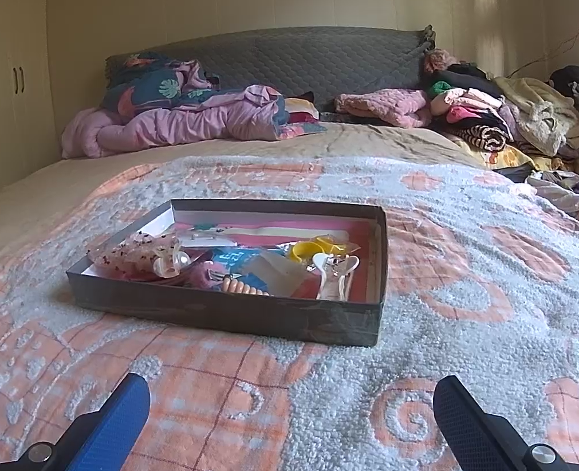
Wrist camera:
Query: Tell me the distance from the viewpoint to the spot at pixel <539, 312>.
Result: The camera is 27 centimeters from the spot at pixel <539, 312>.
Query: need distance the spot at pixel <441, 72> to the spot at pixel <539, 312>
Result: It's about 174 centimeters.
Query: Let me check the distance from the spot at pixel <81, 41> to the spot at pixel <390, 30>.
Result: It's about 229 centimeters.
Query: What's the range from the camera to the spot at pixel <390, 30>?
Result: 188 centimeters.
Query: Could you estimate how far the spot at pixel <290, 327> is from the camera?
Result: About 26 centimeters from the camera.
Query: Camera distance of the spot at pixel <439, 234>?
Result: Roughly 43 centimeters.
